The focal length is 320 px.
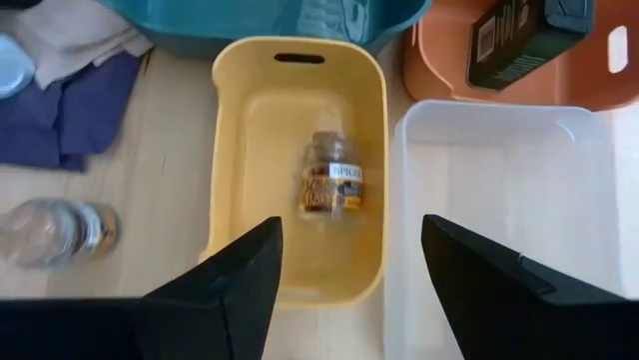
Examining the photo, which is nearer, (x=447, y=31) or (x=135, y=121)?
(x=135, y=121)

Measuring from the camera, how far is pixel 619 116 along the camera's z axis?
0.893 feet

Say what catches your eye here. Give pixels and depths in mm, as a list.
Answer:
- dark packet [514,30]: 210 mm
- yellow tray [230,200]: 226 mm

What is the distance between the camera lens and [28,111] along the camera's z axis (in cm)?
22.3

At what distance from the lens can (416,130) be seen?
0.777 ft

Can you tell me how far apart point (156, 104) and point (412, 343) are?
0.856 ft

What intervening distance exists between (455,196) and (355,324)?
12.3 centimetres

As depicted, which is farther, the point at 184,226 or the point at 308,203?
the point at 184,226

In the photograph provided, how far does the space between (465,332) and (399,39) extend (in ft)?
0.792

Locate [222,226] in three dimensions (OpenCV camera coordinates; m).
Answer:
(-0.063, 0.030, 0.211)

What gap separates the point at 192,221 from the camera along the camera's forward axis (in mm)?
236

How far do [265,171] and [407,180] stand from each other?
0.109 metres

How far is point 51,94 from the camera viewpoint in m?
0.223

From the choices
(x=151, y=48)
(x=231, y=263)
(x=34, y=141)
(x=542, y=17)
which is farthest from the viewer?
(x=151, y=48)

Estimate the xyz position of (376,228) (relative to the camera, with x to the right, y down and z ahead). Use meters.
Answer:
(0.036, 0.029, 0.198)

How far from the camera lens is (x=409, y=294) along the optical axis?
0.787 ft

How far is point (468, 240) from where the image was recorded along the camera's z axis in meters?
0.085

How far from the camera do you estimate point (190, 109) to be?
247mm
